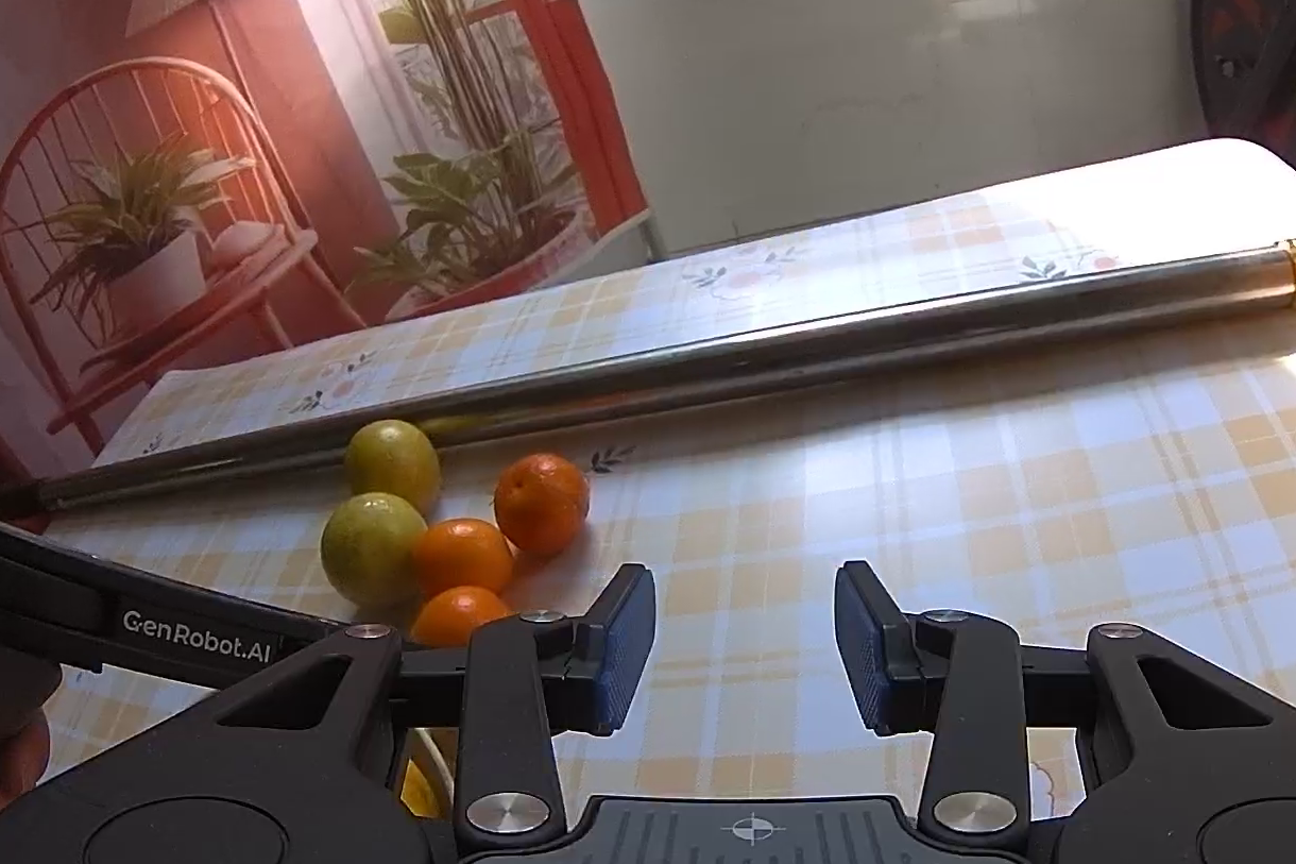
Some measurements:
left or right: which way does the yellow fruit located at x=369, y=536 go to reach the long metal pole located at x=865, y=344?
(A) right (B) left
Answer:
A
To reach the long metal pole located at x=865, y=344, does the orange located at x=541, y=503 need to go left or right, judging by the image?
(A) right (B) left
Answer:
A
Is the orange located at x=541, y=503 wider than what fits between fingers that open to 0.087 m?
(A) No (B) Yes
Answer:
A
